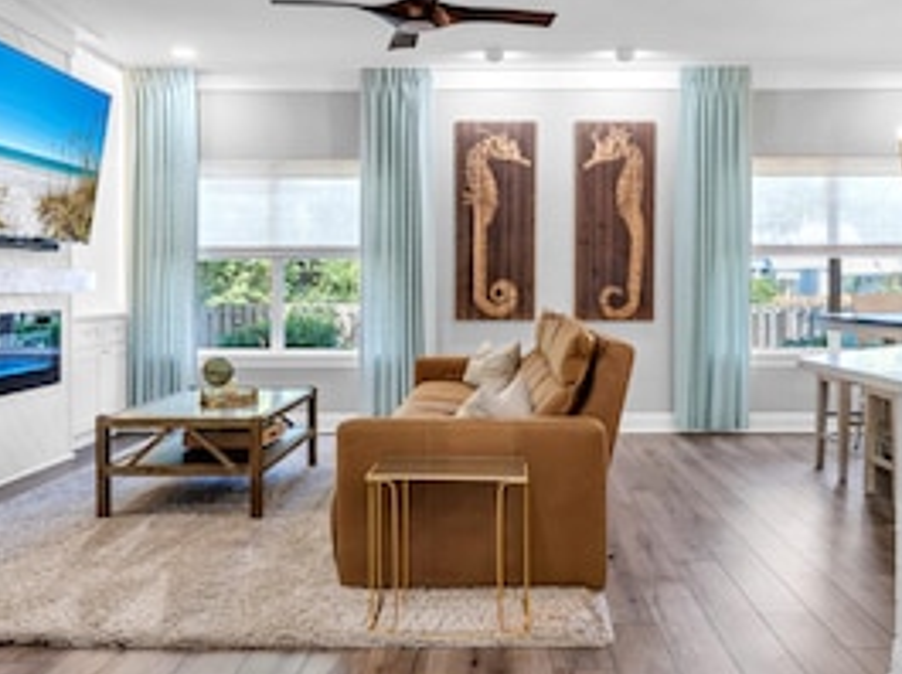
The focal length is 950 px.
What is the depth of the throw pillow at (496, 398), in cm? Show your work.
Edges: (459, 411), (530, 403)
Physical size ≈ 28.1 cm
Apparent size = √((530 − 459)² + (411 − 403)²) = 71 px
Depth = focal length × physical size ÷ apparent size = 950 × 28.1 ÷ 71 = 376.0 cm
